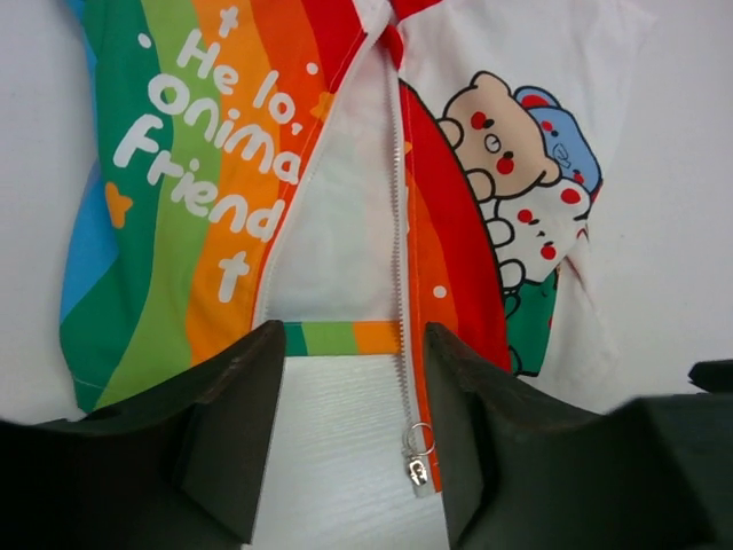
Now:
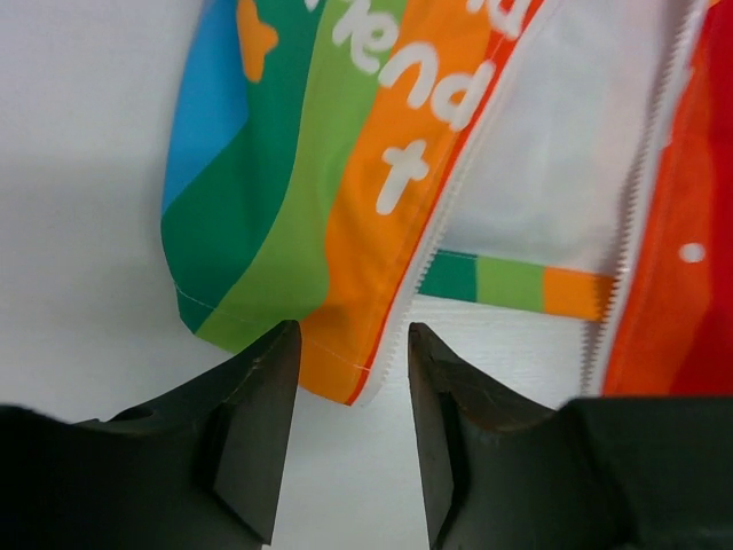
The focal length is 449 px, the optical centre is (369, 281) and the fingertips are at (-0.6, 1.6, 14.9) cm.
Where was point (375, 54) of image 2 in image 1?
[203, 204]
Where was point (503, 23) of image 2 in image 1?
[286, 176]
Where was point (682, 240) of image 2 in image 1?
[431, 285]
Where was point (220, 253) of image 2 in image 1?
[107, 349]
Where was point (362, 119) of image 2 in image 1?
[197, 243]
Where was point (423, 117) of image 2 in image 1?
[242, 237]
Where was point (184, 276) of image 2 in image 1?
[79, 368]
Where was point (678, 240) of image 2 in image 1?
[429, 285]
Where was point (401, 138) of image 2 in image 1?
[229, 252]
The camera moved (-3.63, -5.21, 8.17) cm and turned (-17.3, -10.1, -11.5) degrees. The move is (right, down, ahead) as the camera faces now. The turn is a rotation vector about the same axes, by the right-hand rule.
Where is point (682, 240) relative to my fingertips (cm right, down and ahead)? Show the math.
In image 1: (431, 285)
Lens distortion: small
Corrected for the turn = (431, 285) rotated by (17.3, 10.1, 11.5) degrees = (531, 165)
Disparity in x = 531 − 682 = -151 px
Pixels from centre = 531 − 369 = 162 px
Depth = (focal length × move right − pixels from centre × move ahead) / disparity = (449 × (-3.63) − 162 × 8.17) / (-151) = (-1629.87 − 1323.54) / (-151) = -2953.41 / (-151) = 19.6 cm
Right of the camera ≈ 13.9 cm
Down from the camera ≈ -1.8 cm
From the fingertips = (right, down, depth) − fingertips = (13.9, -1.8, 19.6) − (-0.6, 1.6, 14.9) = (14.5, -3.4, 4.7) cm
Would closing now pinch that exact spot? no
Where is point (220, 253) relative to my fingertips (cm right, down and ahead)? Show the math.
In image 1: (107, 349)
Lens distortion: small
Corrected for the turn = (107, 349) rotated by (17.3, 10.1, 11.5) degrees = (206, 170)
Disparity in y = 170 − 253 = -83 px
Pixels from centre = 170 − 281 = -111 px
Depth = (focal length × move down − pixels from centre × move ahead) / disparity = (449 × (-5.21) − (-111) × 8.17) / (-83) = (-2339.29 − (-906.87)) / (-83) = -1432.42 / (-83) = 17.3 cm
Right of the camera = (x − centre x) × depth / focal length = (220 − 369) × 17.3 / 449 = -5.7 cm
Down from the camera = (y − centre y) × depth / focal length = (253 − 281) × 17.3 / 449 = -1.1 cm
From the fingertips = (right, down, depth) − fingertips = (-5.7, -1.1, 17.3) − (-0.6, 1.6, 14.9) = (-5.1, -2.7, 2.4) cm
Would closing now pinch that exact spot? no
